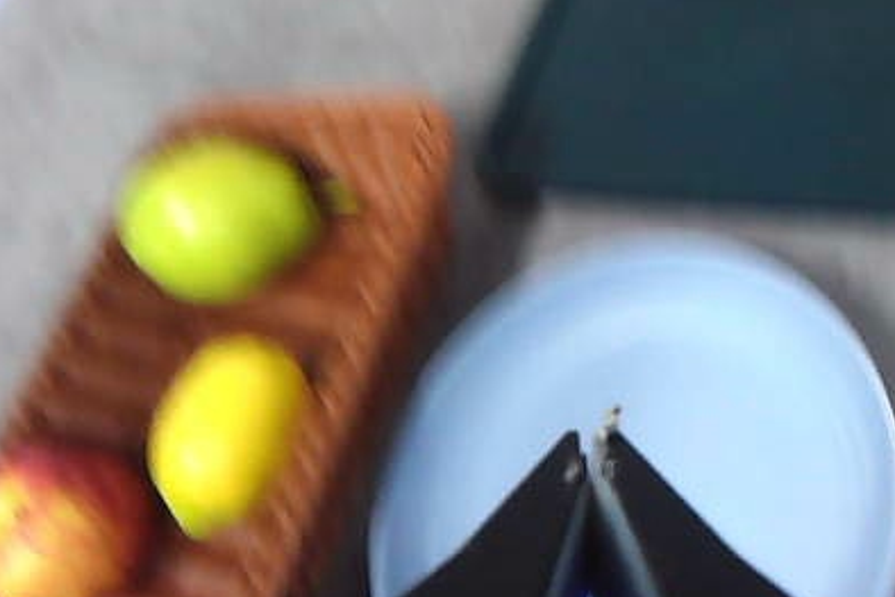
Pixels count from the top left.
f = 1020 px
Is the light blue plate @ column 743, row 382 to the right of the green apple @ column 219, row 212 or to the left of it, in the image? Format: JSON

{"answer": "right"}

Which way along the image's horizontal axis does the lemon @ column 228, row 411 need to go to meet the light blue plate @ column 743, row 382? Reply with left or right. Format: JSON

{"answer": "right"}

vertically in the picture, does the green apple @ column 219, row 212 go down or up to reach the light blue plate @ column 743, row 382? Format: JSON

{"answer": "down"}

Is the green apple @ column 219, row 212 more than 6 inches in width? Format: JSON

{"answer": false}

